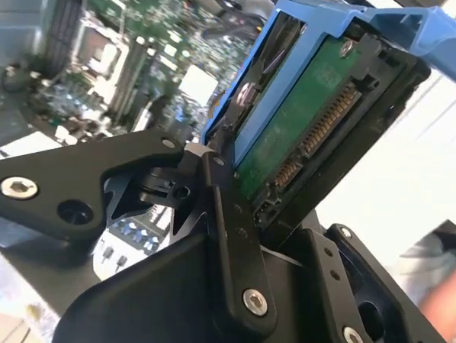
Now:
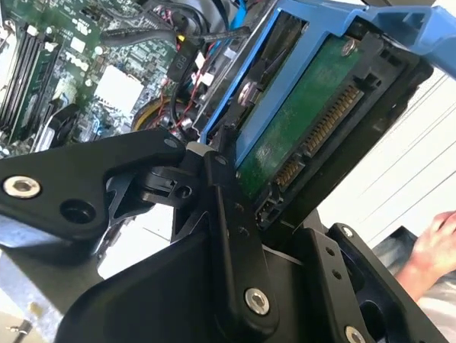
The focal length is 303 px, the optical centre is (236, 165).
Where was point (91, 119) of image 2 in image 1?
[175, 109]
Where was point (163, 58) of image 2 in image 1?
[234, 58]
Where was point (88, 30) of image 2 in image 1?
[179, 39]
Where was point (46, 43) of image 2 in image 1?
[149, 49]
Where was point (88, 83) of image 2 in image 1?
[175, 80]
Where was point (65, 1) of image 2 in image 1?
[164, 17]
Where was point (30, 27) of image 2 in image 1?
[139, 37]
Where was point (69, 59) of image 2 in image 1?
[162, 61]
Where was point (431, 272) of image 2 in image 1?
out of view
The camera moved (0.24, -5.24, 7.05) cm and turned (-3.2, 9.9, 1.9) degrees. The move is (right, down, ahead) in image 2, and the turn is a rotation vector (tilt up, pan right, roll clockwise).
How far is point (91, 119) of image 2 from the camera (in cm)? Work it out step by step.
Same point in image 1: (175, 109)
Lens distortion: small
Corrected for the turn = (175, 109) rotated by (3.2, -9.9, -1.9) degrees = (115, 91)
Disparity in y = 91 − 119 = -28 px
Pixels from centre = 91 − 165 = -74 px
Depth = (focal length × move down − pixels from centre × move ahead) / disparity = (303 × (-5.24) − (-74) × 7.05) / (-28) = (-1587.72 − (-521.7)) / (-28) = -1066.02 / (-28) = 38.1 cm
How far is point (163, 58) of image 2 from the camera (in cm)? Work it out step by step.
Same point in image 1: (234, 58)
Lens distortion: small
Corrected for the turn = (234, 58) rotated by (3.2, -9.9, -1.9) degrees = (176, 37)
Disparity in y = 37 − 58 = -21 px
Pixels from centre = 37 − 165 = -128 px
Depth = (focal length × move down − pixels from centre × move ahead) / disparity = (303 × (-5.24) − (-128) × 7.05) / (-21) = (-1587.72 − (-902.4)) / (-21) = -685.32 / (-21) = 32.6 cm
